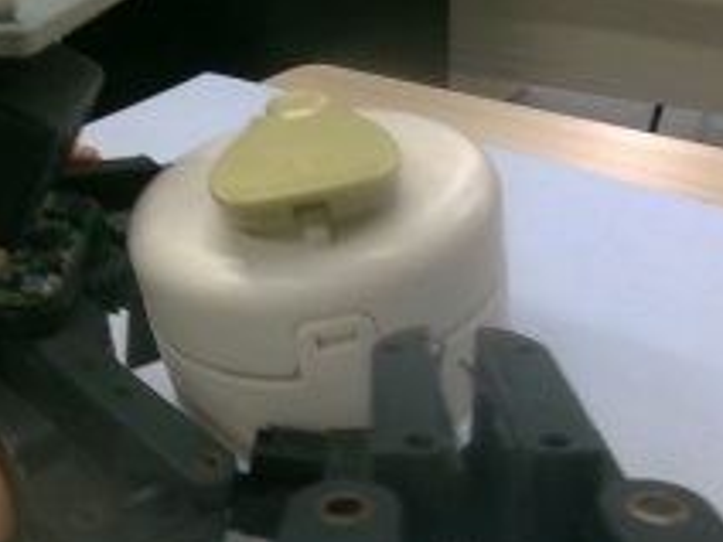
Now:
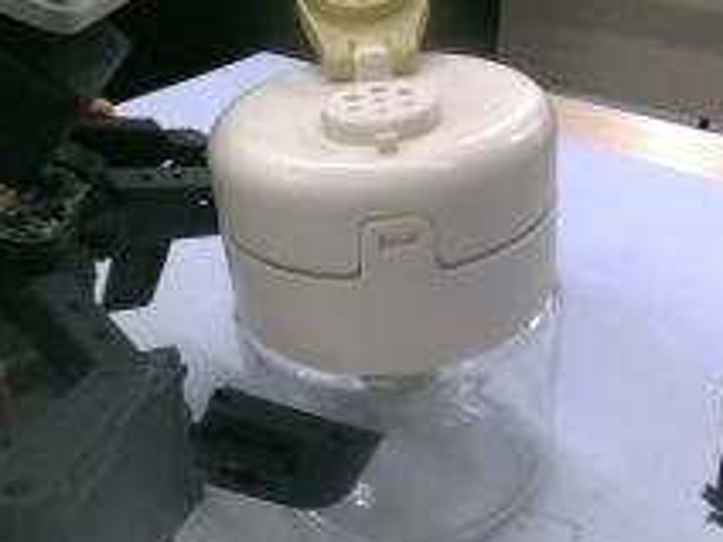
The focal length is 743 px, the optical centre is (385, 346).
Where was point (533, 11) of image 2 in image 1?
[482, 5]
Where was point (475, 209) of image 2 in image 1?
[417, 299]
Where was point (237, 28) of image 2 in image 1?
[182, 44]
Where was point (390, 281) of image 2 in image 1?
[333, 378]
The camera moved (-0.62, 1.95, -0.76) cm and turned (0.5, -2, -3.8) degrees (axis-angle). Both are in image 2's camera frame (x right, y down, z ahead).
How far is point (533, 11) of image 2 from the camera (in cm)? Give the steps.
Same point in image 1: (482, 5)
Lens distortion: small
With the camera's turn undone = (482, 5) rotated by (-0.5, 2, 3.8) degrees = (530, 19)
Disparity in y = 19 − 11 = 8 px, too small to triangulate
Depth by eye ≈ 156.0 cm
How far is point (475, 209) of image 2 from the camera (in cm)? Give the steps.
Same point in image 1: (417, 299)
Lens distortion: small
With the camera's turn undone = (417, 299) rotated by (-0.5, 2, 3.8) degrees = (446, 308)
Disparity in y = 308 − 209 = 99 px
Pixels from centre = 308 − 346 = -38 px
Depth = (focal length × move down − pixels from centre × move ahead) ÷ disparity = (743 × 1.95 − (-38) × (-0.76)) ÷ 99 = (1448.85 − 28.88) ÷ 99 = 1419.97 ÷ 99 = 14.3 cm
